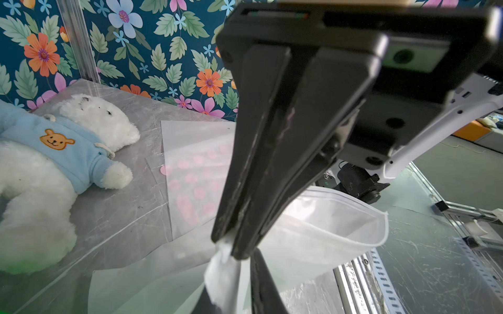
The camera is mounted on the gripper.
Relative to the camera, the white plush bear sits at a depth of 26.2 centimeters.
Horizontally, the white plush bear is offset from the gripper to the left.
